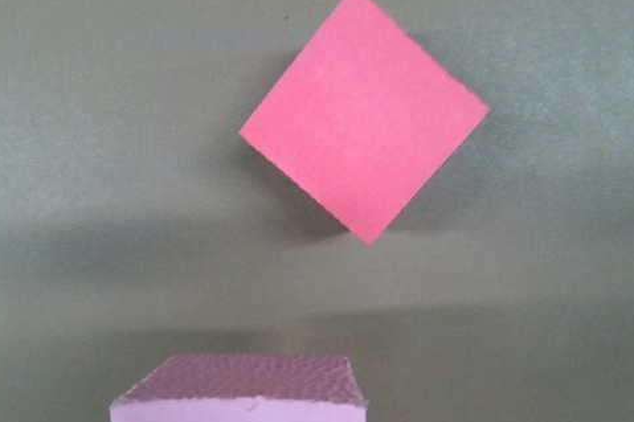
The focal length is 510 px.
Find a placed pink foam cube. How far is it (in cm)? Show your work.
Pixel: (360, 121)
Opposite edges: (302, 187), (421, 48)
Span in the image = √((421 − 302)² + (187 − 48)²) = 183 px
True span ≈ 5.7 cm
Distance from the camera = focal length × true span / span in the image = 510 × 5.7 / 183 = 15.9 cm
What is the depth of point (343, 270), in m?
0.24
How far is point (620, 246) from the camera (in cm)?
22.5
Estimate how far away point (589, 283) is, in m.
0.23
